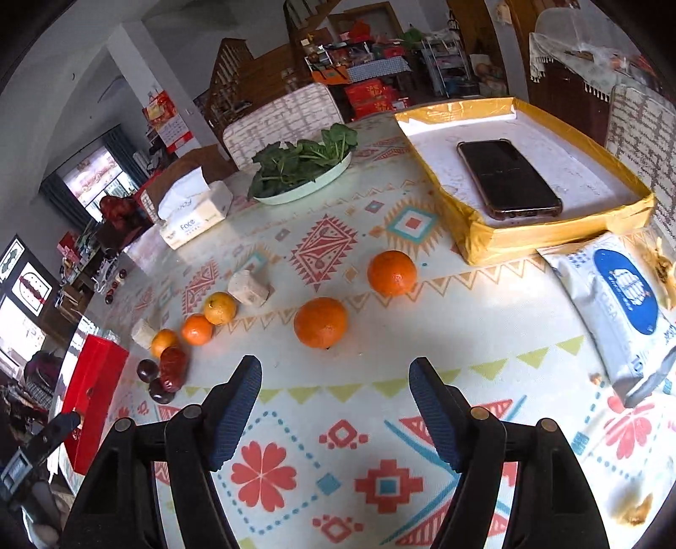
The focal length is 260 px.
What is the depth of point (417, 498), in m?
0.10
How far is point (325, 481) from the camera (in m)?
0.13
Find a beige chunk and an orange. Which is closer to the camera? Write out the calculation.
Beige chunk: at (248, 288), depth ≈ 22.5 cm
Orange: at (320, 322), depth ≈ 16.8 cm
Depths: 16.8 < 22.5
Answer: orange
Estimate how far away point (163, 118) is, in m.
1.77
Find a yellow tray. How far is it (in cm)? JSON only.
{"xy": [549, 228], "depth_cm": 12.6}
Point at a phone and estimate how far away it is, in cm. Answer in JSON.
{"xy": [507, 178], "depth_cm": 20.1}
